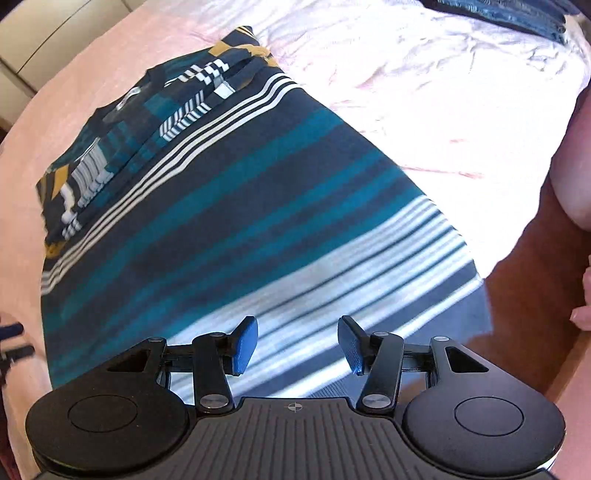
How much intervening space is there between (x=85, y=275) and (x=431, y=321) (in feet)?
1.258

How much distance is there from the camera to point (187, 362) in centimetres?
8.2

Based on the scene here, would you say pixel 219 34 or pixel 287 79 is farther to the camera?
pixel 219 34

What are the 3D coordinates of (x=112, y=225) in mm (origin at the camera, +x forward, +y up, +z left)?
(293, 38, 221)

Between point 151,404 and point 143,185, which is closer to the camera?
point 151,404

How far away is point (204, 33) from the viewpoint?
16.66 inches

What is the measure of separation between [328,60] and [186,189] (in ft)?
0.882

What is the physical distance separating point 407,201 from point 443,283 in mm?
80

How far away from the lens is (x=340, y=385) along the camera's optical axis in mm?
198

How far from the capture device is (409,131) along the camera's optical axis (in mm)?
265

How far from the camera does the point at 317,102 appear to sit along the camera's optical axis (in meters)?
0.277

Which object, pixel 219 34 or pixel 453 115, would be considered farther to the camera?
pixel 219 34

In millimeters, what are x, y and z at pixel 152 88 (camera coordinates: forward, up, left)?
(379, 297, 243)

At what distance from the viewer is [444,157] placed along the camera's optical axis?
25.3 cm

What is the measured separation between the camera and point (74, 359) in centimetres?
24.4

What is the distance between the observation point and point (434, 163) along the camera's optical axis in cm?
25.3

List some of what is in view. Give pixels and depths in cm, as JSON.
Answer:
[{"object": "bed", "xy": [424, 95], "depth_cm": 27.4}, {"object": "striped sweater", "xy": [236, 206], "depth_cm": 25.6}]

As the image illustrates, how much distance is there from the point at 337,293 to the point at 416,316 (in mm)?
68
